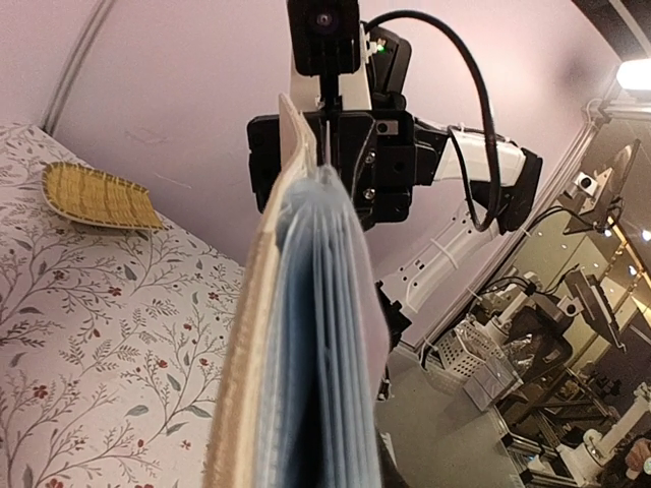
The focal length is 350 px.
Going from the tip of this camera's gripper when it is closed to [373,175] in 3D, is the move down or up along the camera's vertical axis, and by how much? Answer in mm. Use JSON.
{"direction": "up", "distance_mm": 87}

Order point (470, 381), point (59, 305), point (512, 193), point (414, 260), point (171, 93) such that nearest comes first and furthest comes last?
point (59, 305)
point (512, 193)
point (414, 260)
point (171, 93)
point (470, 381)

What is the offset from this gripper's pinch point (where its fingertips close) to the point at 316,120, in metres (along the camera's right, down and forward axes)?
(-0.003, -0.116, 0.086)

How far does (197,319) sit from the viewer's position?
0.44m

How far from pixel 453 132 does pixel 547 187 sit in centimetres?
49.1

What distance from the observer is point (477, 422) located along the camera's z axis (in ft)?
2.12

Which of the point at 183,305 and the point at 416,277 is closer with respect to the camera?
the point at 183,305

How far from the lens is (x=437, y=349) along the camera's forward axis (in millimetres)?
848

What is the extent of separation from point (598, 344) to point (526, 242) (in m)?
3.36

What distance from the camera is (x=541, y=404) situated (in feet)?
9.45

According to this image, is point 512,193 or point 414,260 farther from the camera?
point 414,260

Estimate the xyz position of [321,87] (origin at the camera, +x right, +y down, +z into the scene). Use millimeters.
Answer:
(0, -88, 189)

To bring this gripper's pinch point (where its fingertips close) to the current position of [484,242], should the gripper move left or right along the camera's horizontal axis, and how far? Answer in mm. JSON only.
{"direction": "right", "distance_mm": 235}

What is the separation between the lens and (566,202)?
25.70 inches

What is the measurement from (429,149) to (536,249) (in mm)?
570

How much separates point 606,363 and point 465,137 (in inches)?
144.19

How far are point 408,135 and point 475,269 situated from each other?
614 mm

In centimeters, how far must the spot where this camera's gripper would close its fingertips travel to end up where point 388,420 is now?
46.8

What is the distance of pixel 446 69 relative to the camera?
59.5 cm

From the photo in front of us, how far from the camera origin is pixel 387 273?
729 millimetres

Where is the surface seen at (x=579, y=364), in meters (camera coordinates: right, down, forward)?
(2.665, 1.298, 2.747)

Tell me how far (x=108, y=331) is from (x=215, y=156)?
42.3cm

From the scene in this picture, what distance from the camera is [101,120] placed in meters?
0.61

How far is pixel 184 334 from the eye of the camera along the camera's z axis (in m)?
0.40

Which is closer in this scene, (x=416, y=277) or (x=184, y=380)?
(x=184, y=380)

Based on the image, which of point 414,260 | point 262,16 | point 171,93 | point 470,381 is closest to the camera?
point 414,260

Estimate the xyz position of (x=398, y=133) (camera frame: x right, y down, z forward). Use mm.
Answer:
(47, -65, 202)
